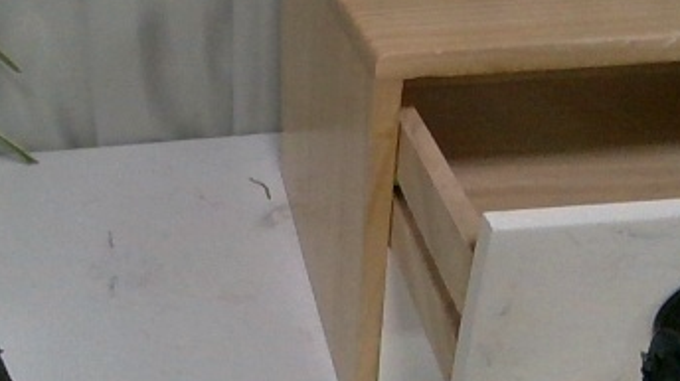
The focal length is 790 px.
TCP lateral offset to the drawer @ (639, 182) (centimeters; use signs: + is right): 18.7
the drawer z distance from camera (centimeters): 37.8
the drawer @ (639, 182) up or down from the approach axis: down
